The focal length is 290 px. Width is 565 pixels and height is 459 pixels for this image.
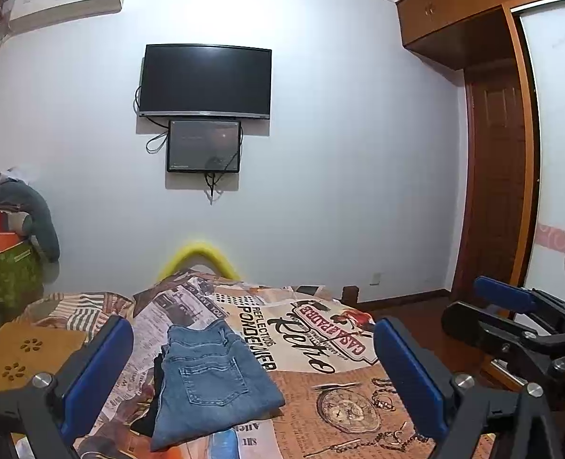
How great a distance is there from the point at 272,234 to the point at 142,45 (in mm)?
1419

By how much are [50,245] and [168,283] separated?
1002mm

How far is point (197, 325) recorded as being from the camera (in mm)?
759

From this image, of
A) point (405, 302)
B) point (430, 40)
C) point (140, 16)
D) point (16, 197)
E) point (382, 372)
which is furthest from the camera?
point (405, 302)

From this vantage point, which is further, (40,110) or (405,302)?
(405,302)

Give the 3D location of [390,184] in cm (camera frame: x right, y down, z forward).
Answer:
(77.6, -32.1, 198.2)

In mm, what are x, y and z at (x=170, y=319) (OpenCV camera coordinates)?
(-313, 257, 758)

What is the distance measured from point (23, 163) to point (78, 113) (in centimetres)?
47.8

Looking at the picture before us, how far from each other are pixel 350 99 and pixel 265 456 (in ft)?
6.344

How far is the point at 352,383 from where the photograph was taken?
0.566 meters

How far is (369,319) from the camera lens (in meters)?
0.871

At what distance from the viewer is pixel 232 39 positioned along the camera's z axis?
1.481 m

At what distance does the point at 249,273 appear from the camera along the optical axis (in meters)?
1.781

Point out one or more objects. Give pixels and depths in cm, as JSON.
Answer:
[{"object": "newspaper-print cover", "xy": [347, 409], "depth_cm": 47.2}, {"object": "TV", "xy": [205, 80], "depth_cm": 142.7}]

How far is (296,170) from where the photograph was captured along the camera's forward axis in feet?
5.745

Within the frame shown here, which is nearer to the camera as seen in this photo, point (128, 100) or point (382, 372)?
point (382, 372)

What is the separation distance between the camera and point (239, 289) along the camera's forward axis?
941mm

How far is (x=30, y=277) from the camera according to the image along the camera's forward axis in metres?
1.163
